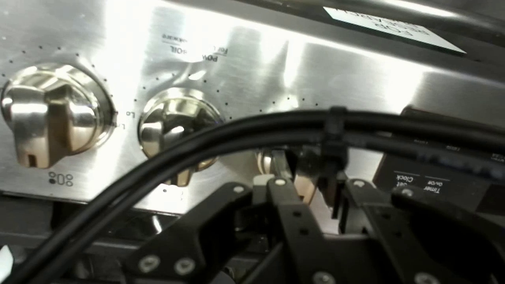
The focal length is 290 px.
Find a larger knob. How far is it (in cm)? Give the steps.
Location: (58, 114)
Opposite edges: (37, 64), (74, 154)
Span in the image = √((74 − 37)² + (154 − 64)²) = 97 px
Real span ≈ 5.0 cm
Depth = focal length × real span ÷ span in the image = 290 × 5.0 ÷ 97 = 14.9 cm
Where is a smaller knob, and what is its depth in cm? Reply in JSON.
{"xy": [178, 122], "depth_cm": 15.0}
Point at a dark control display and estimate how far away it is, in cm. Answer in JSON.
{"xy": [414, 177], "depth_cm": 20.9}
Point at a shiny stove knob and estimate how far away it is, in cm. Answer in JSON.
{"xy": [304, 186], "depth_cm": 16.7}
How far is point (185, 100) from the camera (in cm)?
15.8
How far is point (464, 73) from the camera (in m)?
0.180
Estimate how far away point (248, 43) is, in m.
0.163
